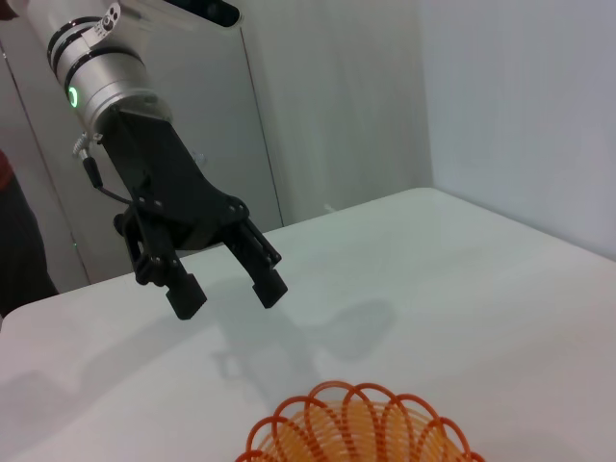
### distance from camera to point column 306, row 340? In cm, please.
The depth is 55.0 cm.

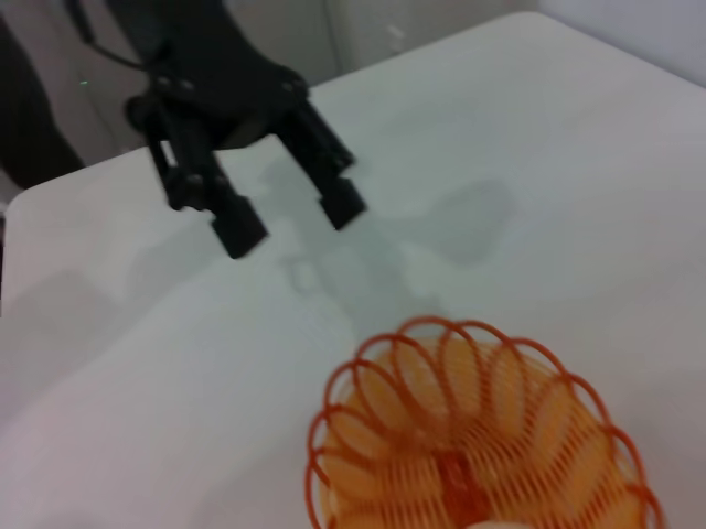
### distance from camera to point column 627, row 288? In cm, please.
The depth is 42.7 cm.

